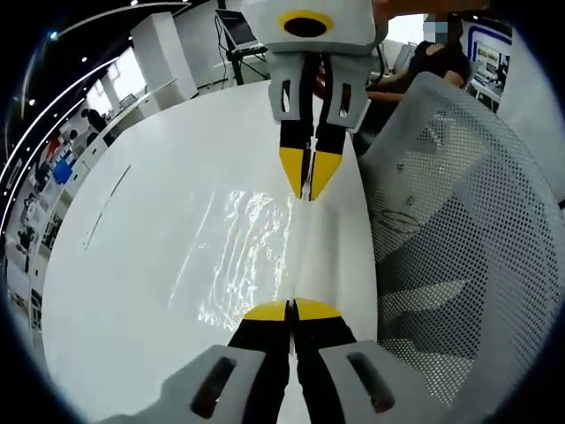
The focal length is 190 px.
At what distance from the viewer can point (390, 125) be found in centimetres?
20.0

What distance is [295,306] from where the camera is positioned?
0.332ft

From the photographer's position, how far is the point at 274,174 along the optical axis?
265 millimetres

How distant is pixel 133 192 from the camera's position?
31.0 centimetres

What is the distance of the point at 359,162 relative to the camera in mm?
273

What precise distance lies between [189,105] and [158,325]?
0.754m

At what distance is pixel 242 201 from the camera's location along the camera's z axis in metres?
0.244

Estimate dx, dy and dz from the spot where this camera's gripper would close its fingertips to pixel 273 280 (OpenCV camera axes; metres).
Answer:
(-0.012, 0.017, 0.055)

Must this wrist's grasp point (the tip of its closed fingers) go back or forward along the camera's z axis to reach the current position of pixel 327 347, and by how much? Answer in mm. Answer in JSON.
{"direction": "back", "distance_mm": 65}

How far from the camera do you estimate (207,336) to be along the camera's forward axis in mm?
149

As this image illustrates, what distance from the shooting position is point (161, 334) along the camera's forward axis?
14.8 centimetres

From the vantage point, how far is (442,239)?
0.406 feet

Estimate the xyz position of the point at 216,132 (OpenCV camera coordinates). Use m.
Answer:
(-0.162, -0.185, 0.377)

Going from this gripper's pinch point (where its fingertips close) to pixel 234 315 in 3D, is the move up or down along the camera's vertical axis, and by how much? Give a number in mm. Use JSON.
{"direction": "down", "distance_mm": 52}

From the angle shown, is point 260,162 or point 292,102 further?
point 260,162

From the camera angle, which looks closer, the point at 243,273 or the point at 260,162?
the point at 243,273

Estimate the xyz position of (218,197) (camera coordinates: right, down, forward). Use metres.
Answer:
(-0.099, -0.023, 0.254)

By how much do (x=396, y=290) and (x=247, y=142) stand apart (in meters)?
0.329

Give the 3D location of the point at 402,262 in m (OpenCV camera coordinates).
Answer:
(0.121, 0.052, 0.166)

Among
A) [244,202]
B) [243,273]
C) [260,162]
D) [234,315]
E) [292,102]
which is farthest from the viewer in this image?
[260,162]

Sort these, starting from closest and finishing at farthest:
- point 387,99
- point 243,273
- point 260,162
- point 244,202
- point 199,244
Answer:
point 243,273 → point 199,244 → point 244,202 → point 260,162 → point 387,99

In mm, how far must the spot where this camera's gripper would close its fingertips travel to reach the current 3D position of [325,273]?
67

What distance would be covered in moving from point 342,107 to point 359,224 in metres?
0.130

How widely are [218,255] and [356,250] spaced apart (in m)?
0.154

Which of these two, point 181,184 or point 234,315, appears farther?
point 181,184

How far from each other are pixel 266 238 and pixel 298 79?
6.40 inches

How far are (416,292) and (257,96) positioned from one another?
1.927 feet
